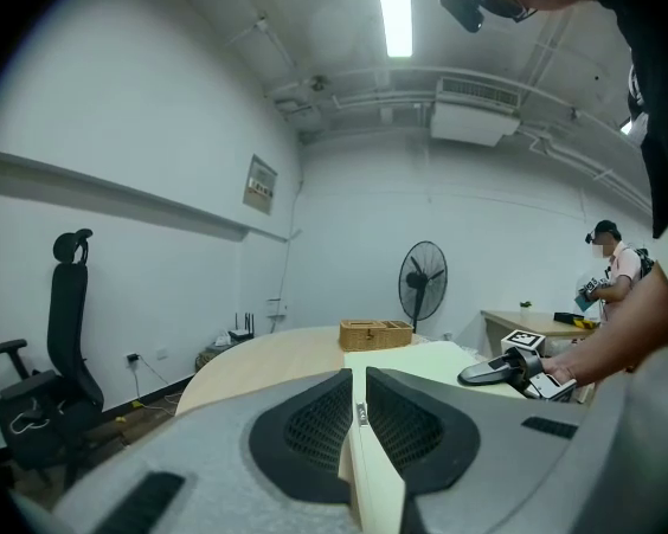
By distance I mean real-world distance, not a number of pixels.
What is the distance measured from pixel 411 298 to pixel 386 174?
5.319ft

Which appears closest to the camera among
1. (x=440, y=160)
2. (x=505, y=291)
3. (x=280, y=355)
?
(x=280, y=355)

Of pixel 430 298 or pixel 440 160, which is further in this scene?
pixel 440 160

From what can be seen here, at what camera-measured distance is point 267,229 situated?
2.05m

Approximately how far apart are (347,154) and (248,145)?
134.9cm

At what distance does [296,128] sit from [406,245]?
2.30m

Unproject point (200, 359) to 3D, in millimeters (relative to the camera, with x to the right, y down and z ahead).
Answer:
(-1110, 729, 1196)

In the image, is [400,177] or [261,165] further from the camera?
[400,177]

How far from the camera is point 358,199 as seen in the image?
89.29 inches

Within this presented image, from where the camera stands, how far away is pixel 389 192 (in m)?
2.15

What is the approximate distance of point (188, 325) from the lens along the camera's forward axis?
1.28 m

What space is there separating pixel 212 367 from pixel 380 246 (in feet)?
6.61

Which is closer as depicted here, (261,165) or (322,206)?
(261,165)

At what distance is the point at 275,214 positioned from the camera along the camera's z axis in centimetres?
217.7

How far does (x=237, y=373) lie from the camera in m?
0.44

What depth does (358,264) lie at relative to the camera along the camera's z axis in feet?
7.26

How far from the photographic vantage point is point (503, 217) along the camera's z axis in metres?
1.65

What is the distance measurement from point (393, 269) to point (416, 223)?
63.5 cm

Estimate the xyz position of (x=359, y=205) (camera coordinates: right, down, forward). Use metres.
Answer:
(0.320, -0.804, 2.257)

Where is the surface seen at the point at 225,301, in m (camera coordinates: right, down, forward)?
(-1.101, 0.331, 1.670)

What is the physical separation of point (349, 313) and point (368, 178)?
5.884ft

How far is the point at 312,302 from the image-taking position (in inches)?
93.32

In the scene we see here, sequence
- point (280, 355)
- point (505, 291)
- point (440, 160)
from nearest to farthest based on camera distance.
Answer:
point (280, 355)
point (505, 291)
point (440, 160)
